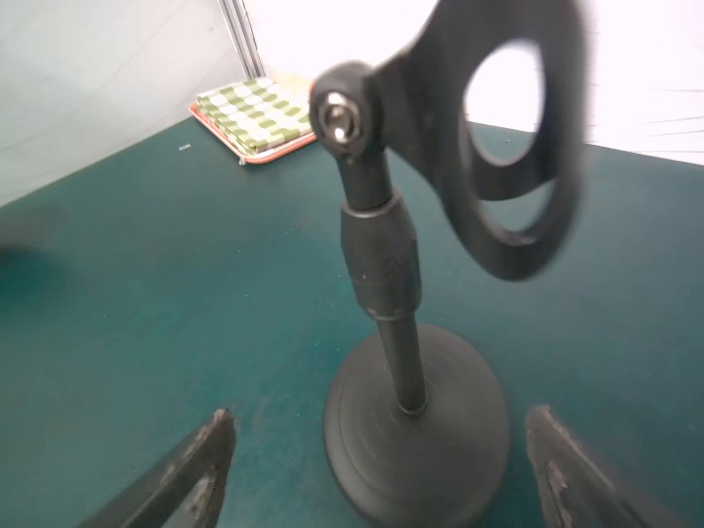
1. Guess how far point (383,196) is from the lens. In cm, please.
approx. 8.5 centimeters
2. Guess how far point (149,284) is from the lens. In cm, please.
approx. 31.5 centimeters
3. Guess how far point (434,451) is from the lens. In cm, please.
approx. 17.8 centimeters
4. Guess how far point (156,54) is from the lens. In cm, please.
approx. 56.2 centimeters
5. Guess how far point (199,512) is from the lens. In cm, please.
approx. 8.8 centimeters
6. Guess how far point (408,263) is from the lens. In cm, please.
approx. 9.9 centimeters
